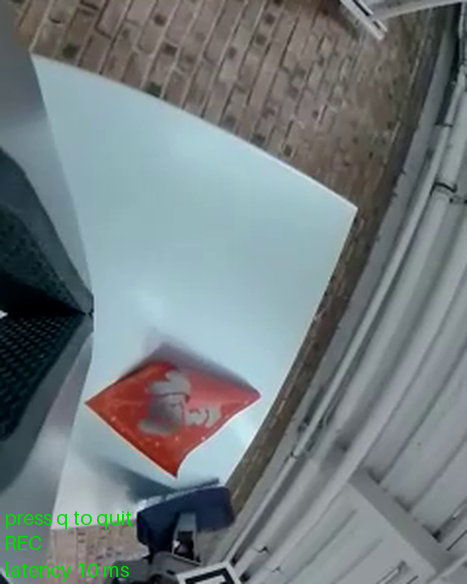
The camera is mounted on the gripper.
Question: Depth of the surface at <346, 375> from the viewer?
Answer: 1345 millimeters

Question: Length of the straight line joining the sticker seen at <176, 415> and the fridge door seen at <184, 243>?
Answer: 181 millimeters

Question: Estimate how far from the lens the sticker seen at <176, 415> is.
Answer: 297 millimeters

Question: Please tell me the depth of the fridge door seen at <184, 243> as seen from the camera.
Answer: 240 millimeters

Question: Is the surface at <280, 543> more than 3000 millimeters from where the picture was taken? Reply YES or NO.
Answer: NO

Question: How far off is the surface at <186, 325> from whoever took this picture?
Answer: 271 millimeters

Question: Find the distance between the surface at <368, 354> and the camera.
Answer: 1245 millimeters

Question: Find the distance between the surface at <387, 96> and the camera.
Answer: 1062 millimeters

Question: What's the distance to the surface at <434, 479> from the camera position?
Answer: 1186 millimeters

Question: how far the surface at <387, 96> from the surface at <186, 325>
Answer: 1371 millimeters

